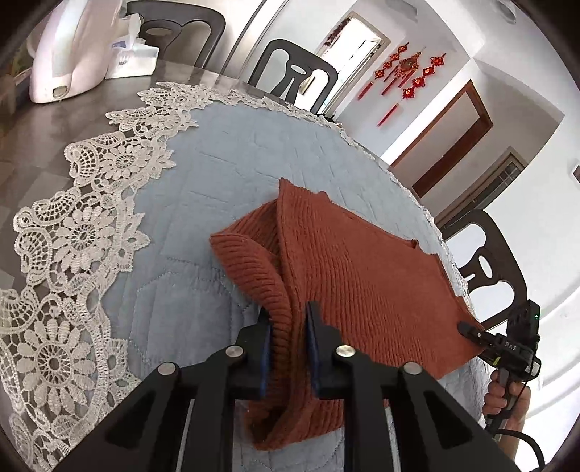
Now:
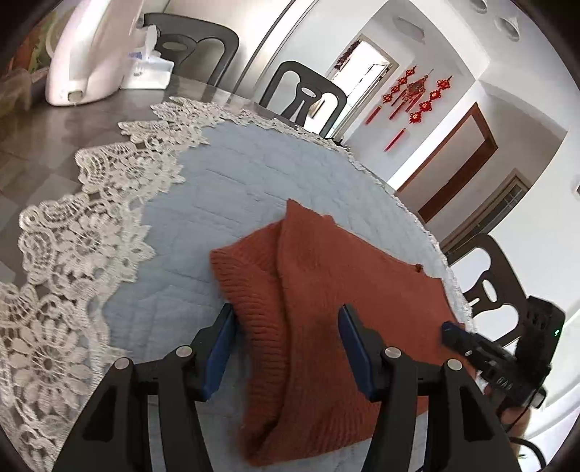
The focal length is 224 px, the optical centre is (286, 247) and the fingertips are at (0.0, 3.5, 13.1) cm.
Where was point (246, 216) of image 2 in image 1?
[239, 197]
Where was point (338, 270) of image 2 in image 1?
[333, 248]
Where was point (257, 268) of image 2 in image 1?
[259, 248]
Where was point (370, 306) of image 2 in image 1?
[366, 283]
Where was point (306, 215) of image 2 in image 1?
[299, 193]
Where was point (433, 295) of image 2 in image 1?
[429, 271]
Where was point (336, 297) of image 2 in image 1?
[332, 275]
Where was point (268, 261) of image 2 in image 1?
[268, 241]
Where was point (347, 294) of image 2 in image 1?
[343, 272]
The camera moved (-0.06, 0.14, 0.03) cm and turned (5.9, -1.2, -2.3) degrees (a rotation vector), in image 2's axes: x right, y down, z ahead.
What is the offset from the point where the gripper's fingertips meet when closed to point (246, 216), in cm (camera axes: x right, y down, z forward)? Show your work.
Match in image 1: (239, 197)
Lens distortion: small
Without the rotation = (239, 197) rotated by (-5.9, 1.2, 2.3) degrees = (246, 219)
Disparity in y = 219 − 216 = 3 px, too small to triangulate
Estimated depth ≈ 18.2 cm
Right of the camera ≈ -3.4 cm
Down from the camera ≈ -2.6 cm
Offset = (right, down, depth) − fingertips = (-3.4, -2.6, 18.2) − (0.0, 3.5, 13.1) = (-3.4, -6.1, 5.1) cm
Between the fingers? no
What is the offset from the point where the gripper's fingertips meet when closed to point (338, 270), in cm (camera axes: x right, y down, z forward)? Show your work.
Match in image 1: (333, 248)
Lens distortion: small
Without the rotation = (333, 248) rotated by (-5.9, 1.2, 2.3) degrees = (338, 273)
Disparity in y = 273 − 270 = 3 px, too small to triangulate
Estimated depth ≈ 17.5 cm
Right of the camera = (x − centre x) × depth ÷ focal length = (338 − 286) × 17.5 ÷ 224 = 4.1 cm
Down from the camera = (y − centre y) × depth ÷ focal length = (270 − 247) × 17.5 ÷ 224 = 1.8 cm
Offset = (right, down, depth) − fingertips = (4.1, 1.8, 17.5) − (0.0, 3.5, 13.1) = (4.1, -1.7, 4.4) cm
Between the fingers? no
